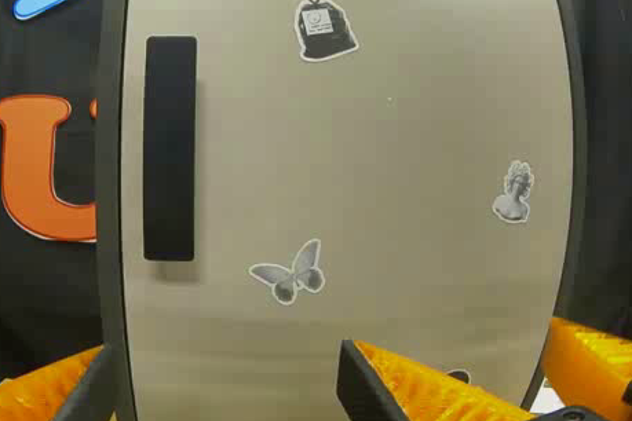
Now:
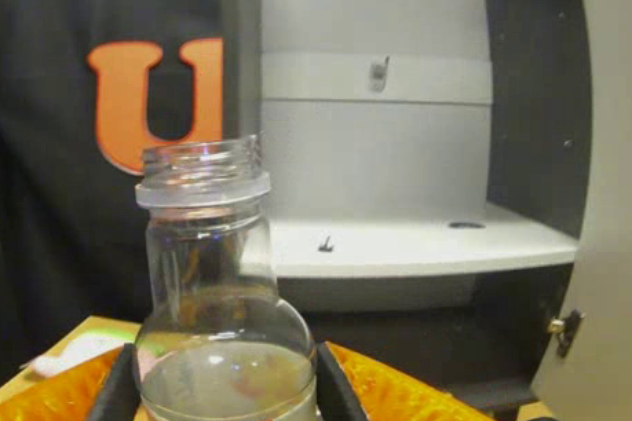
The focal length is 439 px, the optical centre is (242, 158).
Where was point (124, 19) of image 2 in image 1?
[33, 68]
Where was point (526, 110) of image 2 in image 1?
hidden
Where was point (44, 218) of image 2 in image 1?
out of view
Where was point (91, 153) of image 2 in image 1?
out of view
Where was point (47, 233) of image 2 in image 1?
out of view
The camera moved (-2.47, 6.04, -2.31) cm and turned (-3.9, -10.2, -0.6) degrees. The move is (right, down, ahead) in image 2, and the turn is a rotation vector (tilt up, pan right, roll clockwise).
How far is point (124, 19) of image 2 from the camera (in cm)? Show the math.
Match in image 1: (33, 68)
Lens distortion: too large to triangulate
Depth ≈ 81.5 cm
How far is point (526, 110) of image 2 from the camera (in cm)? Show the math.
Match in image 1: hidden, so can't triangulate
Depth ≈ 46.1 cm
